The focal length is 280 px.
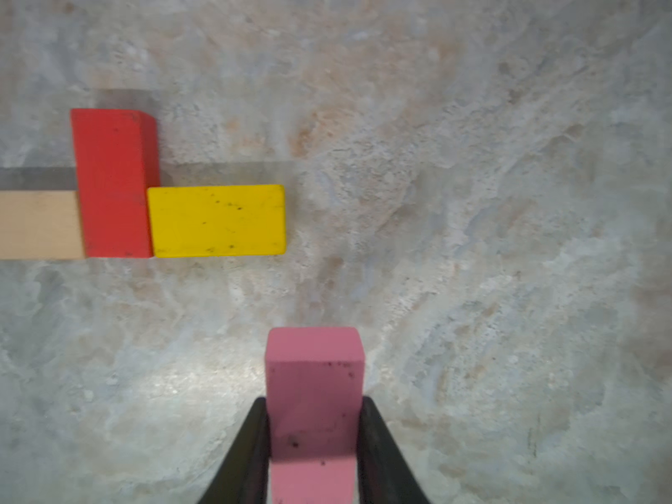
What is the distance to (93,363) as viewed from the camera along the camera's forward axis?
0.478 ft

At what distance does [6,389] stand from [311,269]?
180 mm

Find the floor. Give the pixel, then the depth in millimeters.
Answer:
(499, 217), 156 millimeters

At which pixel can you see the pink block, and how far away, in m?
[315,363], 0.077 m

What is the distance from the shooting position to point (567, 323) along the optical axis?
0.559 ft

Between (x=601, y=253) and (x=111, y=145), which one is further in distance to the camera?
(x=601, y=253)

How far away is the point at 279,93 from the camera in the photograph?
0.134 metres

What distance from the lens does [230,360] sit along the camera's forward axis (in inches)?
6.05

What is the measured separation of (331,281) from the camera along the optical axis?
5.99 inches

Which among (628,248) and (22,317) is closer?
(22,317)

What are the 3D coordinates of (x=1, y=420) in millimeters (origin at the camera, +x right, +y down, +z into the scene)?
(-189, 89, 146)

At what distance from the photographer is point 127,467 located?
15.8cm

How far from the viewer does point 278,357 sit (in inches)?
3.07

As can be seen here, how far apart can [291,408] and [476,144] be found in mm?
142

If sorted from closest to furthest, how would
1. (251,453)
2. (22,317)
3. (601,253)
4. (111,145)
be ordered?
(251,453), (111,145), (22,317), (601,253)

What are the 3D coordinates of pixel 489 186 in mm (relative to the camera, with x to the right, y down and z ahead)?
(79, -32, 153)

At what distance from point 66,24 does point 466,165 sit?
199 millimetres

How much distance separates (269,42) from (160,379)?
173 mm

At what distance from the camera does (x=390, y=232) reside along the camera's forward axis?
0.151 metres
